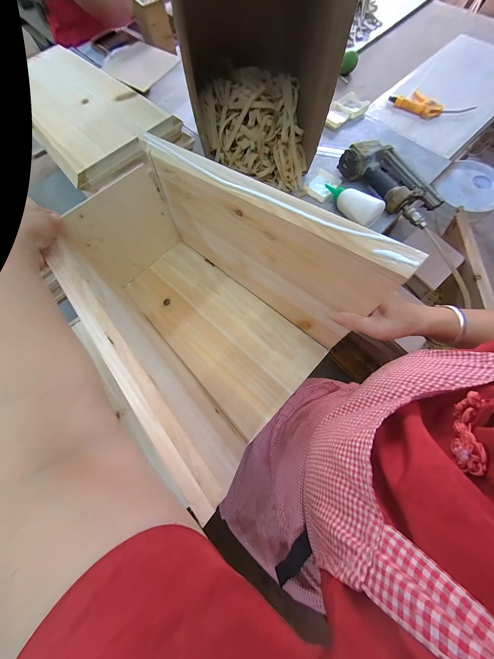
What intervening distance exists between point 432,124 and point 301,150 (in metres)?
0.421

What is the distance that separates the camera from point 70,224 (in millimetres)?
323

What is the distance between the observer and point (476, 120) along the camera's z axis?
0.605 m

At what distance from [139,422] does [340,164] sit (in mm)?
696

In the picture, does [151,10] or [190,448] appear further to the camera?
[151,10]

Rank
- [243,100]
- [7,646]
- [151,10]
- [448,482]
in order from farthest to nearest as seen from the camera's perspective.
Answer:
[151,10], [243,100], [448,482], [7,646]

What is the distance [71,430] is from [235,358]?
29.8cm

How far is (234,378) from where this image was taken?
0.401 metres

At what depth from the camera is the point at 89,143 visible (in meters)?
0.400

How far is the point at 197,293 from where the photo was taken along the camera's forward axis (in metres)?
0.463

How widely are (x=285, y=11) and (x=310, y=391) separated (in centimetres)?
76.7

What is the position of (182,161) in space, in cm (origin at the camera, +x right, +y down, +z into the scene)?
(-9.6, -25.3, 31.6)

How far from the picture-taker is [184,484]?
0.510 feet

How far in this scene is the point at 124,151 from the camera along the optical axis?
39.5 centimetres

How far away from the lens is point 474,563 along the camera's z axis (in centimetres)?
9.0

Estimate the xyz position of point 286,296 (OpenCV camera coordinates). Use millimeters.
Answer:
(71, -60, 378)

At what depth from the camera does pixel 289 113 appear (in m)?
0.511

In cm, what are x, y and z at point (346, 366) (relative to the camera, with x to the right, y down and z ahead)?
(48.8, 18.3, 103.0)

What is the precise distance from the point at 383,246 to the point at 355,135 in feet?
2.093

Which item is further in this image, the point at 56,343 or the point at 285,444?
the point at 285,444

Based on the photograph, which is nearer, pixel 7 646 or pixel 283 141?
pixel 7 646

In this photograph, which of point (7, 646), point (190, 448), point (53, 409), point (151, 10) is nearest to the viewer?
point (7, 646)

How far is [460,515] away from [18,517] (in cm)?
19.9
